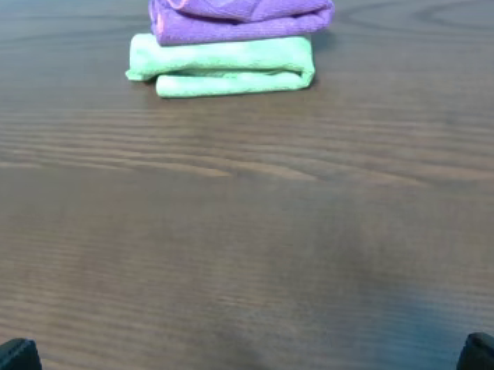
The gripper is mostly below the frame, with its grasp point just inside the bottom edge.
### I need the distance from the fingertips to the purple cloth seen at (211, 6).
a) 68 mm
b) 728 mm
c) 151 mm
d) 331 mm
d) 331 mm

